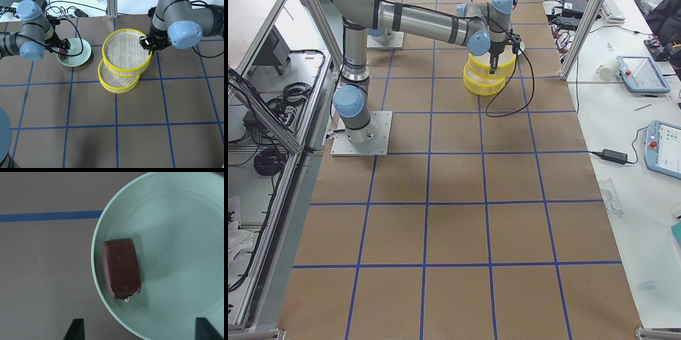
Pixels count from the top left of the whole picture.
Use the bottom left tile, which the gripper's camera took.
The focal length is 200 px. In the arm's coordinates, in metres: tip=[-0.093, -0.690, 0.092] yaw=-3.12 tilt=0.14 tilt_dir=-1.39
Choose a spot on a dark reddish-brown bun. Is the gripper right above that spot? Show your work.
Dark reddish-brown bun: pixel (120, 269)
Spot straight below the gripper: (135, 302)
Error right in the image ≈ -0.015 m
Error up in the image ≈ 0.040 m
Image right, in the arm's axes = (cos(yaw), sin(yaw)) = (cos(-3.12), sin(-3.12)) = (-1.000, -0.022)
Image up, in the arm's axes = (-sin(yaw), cos(yaw)) = (0.022, -1.000)
Move = error right × image right + error up × image up = -0.015 × (-1.000, -0.022) + 0.040 × (0.022, -1.000) = (0.016, -0.040) m
Target = tip + move = (-0.093, -0.690) + (0.016, -0.040) = (-0.077, -0.730) m
Distance to move = √(0.016² + (-0.040)²) = 0.043 m
Lined up (within 0.02 m)? 0.043 ≥ 0.02, so no
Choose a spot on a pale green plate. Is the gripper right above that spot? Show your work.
Pale green plate: pixel (191, 255)
Spot straight below the gripper: (135, 302)
Error right in the image ≈ 0.070 m
Error up in the image ≈ 0.055 m
Image right, in the arm's axes = (cos(yaw), sin(yaw)) = (cos(-3.12), sin(-3.12)) = (-1.000, -0.022)
Image up, in the arm's axes = (-sin(yaw), cos(yaw)) = (0.022, -1.000)
Move = error right × image right + error up × image up = 0.070 × (-1.000, -0.022) + 0.055 × (0.022, -1.000) = (-0.069, -0.057) m
Target = tip + move = (-0.093, -0.690) + (-0.069, -0.057) = (-0.162, -0.747) m
Distance to move = √((-0.069)² + (-0.057)²) = 0.089 m
Lined up (within 0.02 m)? 0.089 ≥ 0.02, so no
